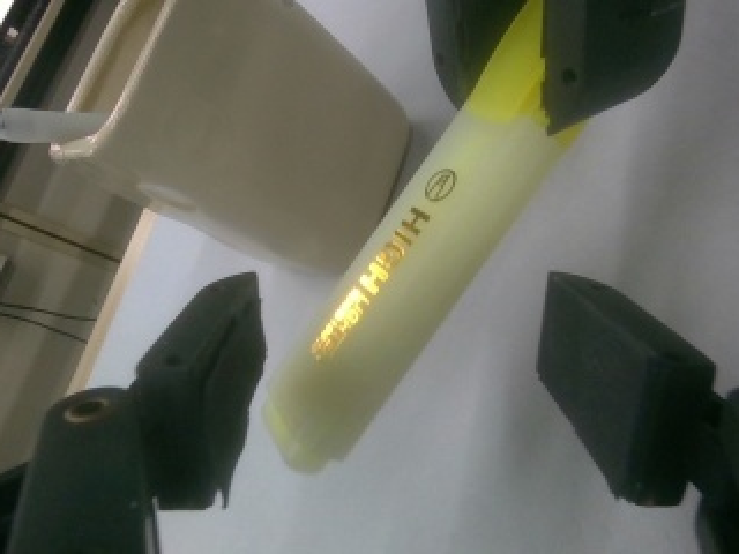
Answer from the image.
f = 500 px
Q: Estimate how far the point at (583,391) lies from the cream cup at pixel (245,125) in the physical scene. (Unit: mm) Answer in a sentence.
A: The direct distance between the cream cup at pixel (245,125) and the point at (583,391) works out to 123 millimetres.
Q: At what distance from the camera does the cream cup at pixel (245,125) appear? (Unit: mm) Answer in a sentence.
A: The estimated depth of the cream cup at pixel (245,125) from the camera is 156 millimetres.
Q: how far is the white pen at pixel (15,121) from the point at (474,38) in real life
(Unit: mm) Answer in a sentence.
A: The direct distance between the point at (474,38) and the white pen at pixel (15,121) works out to 154 millimetres.
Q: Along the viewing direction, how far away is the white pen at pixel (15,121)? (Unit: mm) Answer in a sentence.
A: The white pen at pixel (15,121) lies at roughly 165 millimetres from the camera.
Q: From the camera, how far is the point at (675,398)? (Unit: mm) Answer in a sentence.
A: The estimated depth of the point at (675,398) from the camera is 67 millimetres.
